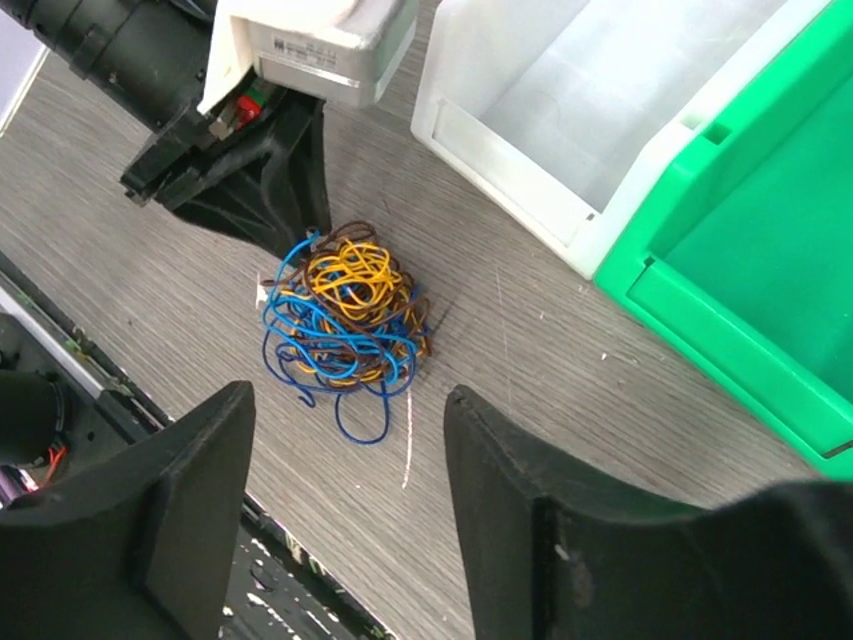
How much left-right adjustment before the fingers are lined up with the green box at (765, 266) in centimetres? -> 18.0 centimetres right
What is the separation between the fingertips and the white bin at (573, 87) in centimetres? -> 23.4 centimetres
How far ahead of your fingertips is the green box, counting only the way the gripper faces in centimetres? -> 9.6 centimetres
